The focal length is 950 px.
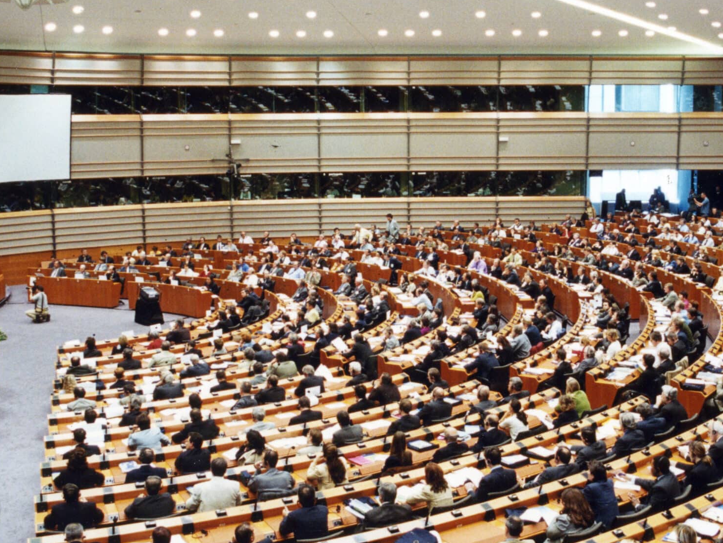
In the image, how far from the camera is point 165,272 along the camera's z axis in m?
25.9

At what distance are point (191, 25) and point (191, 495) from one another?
22.9 meters

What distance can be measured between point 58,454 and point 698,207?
27.7 m

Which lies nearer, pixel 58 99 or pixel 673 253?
pixel 673 253

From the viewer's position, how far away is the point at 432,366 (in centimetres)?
1412

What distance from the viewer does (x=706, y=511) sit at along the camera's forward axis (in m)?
7.70

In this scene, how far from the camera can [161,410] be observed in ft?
41.3

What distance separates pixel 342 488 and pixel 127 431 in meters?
3.87

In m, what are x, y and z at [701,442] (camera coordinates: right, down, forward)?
(3.24, 1.63, 8.93)

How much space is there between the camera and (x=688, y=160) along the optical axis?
34698mm

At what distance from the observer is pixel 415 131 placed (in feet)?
113

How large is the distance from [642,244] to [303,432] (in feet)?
53.9

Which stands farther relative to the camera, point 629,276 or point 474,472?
point 629,276

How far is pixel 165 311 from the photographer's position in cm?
2483

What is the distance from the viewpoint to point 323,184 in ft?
113

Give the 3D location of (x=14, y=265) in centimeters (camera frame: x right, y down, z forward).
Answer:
(-1062, -19, 2985)

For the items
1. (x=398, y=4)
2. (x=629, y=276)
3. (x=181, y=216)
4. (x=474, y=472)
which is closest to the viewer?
(x=474, y=472)

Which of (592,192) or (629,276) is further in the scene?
(592,192)

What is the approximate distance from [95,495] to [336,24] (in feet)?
74.8

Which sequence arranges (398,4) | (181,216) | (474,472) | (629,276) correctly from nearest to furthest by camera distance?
(474,472)
(629,276)
(398,4)
(181,216)

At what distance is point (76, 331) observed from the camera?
72.3 ft

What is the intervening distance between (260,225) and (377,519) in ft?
85.9

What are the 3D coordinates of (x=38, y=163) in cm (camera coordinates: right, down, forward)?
(-1005, -336, 3017)
